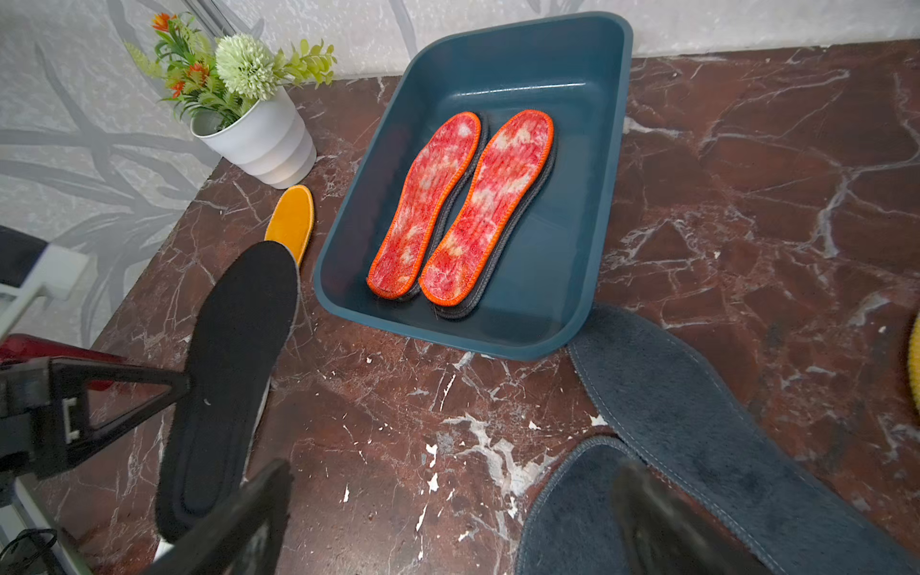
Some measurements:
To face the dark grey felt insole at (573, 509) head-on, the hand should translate 8.7 cm to the right and 14.4 cm down.
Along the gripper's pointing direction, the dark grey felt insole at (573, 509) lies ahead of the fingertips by 7.8 cm.
